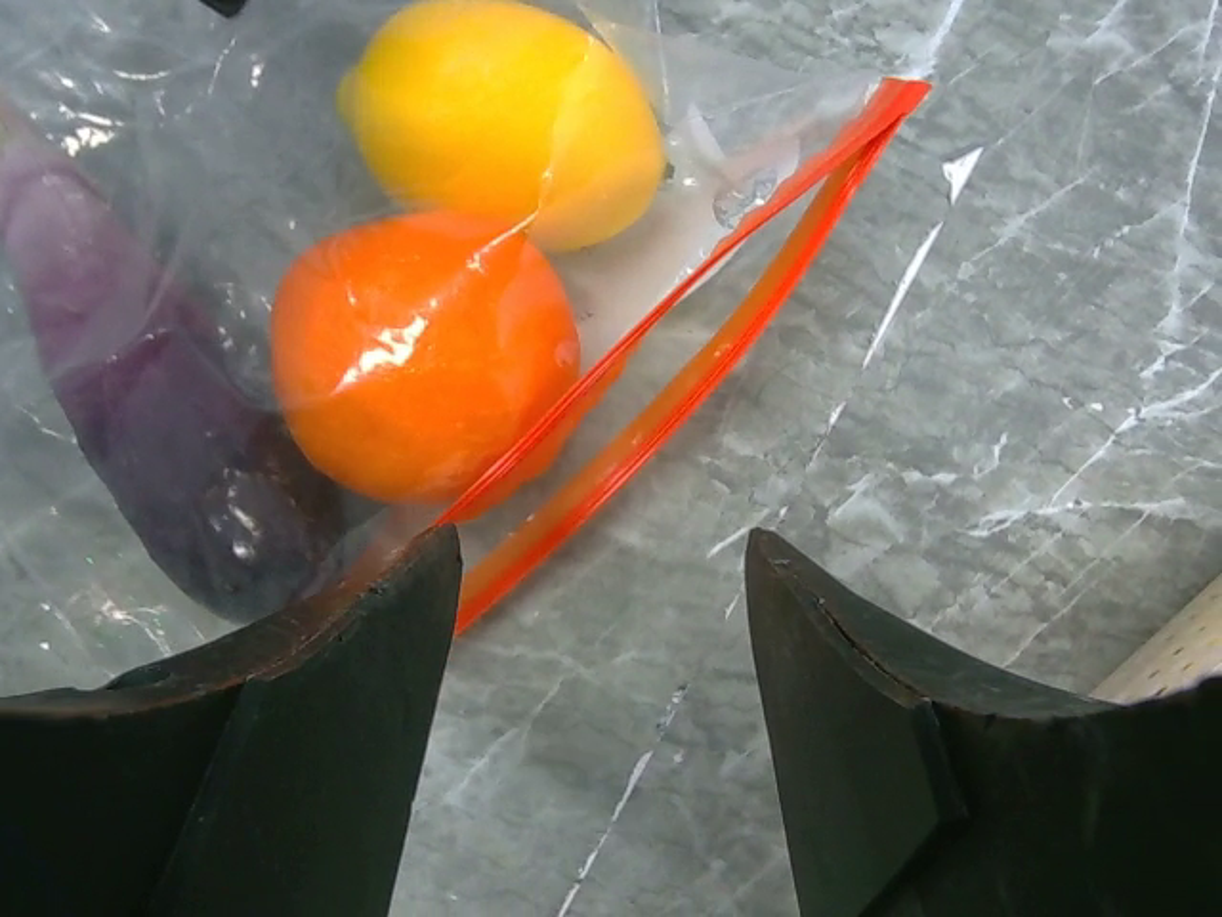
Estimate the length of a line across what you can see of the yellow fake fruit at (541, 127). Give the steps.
Actual span ~ 8.4 cm
Edges: (354, 69), (662, 166)
Span in the image = sqrt((662 - 354)**2 + (166 - 69)**2) = 323 px
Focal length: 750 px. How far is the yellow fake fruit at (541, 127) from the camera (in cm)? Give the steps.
Distance from the camera = focal length * actual span / span in the image = 750 * 8.4 / 323 = 19.5 cm
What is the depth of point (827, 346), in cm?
24.9
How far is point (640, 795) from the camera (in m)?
0.214
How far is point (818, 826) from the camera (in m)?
0.091
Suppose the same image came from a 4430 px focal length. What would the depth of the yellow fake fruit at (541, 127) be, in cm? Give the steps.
Distance from the camera = focal length * actual span / span in the image = 4430 * 8.4 / 323 = 115.2 cm
